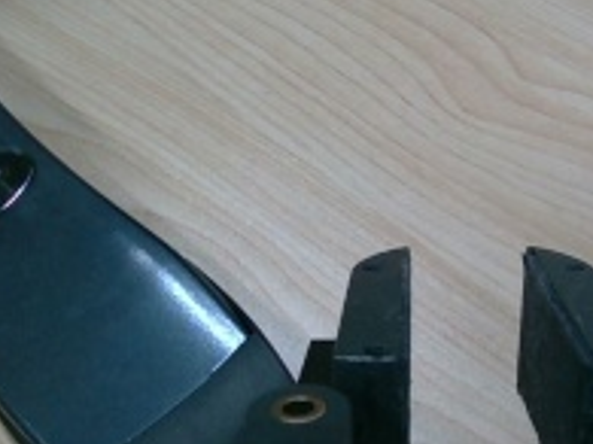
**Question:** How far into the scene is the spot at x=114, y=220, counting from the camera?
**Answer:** about 6.6in

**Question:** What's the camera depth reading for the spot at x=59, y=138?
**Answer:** about 8.4in

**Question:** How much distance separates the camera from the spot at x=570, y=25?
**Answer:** about 8.7in

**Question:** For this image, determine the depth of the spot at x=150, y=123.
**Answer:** about 8.4in

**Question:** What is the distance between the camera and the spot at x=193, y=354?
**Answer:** about 5.5in

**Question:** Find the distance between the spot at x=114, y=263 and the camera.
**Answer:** about 6.3in

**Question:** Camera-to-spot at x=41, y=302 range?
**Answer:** about 6.1in

